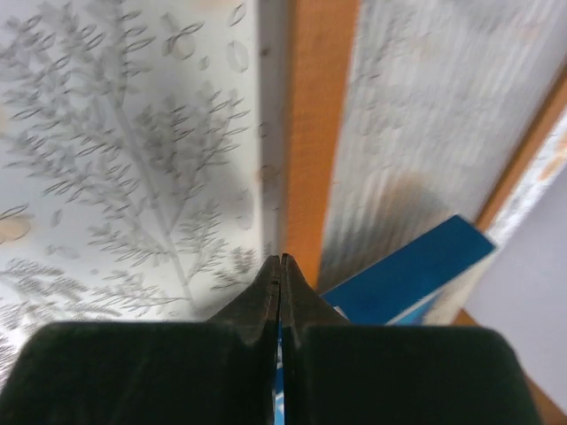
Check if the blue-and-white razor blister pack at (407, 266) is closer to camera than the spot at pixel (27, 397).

No

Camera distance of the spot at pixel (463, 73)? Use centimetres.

17.3

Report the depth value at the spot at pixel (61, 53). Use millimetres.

93

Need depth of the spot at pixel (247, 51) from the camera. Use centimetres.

11.7

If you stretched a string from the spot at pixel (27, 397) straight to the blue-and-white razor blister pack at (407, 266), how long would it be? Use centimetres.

20.2

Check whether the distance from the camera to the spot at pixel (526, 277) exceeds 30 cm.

Yes

